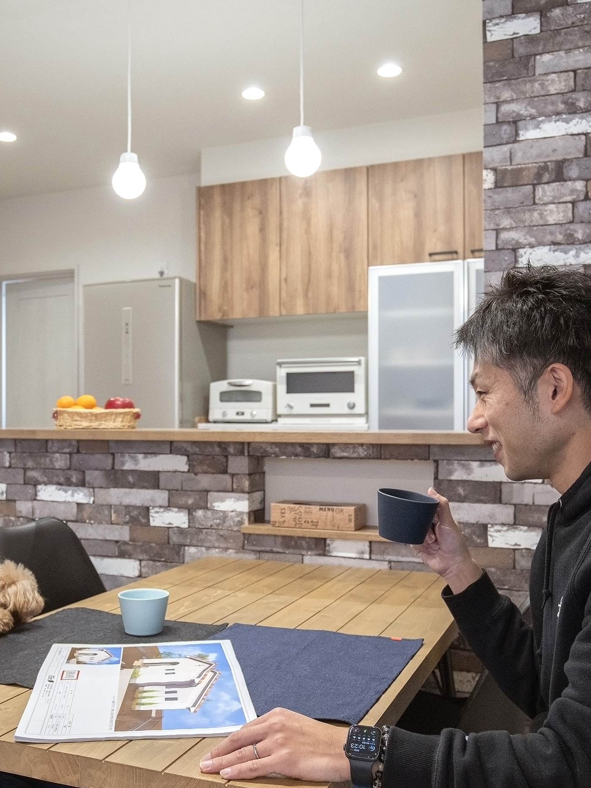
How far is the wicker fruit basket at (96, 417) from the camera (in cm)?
271.1
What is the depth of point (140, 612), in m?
1.432
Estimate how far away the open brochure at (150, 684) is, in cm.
112.5
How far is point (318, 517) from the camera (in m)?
2.373
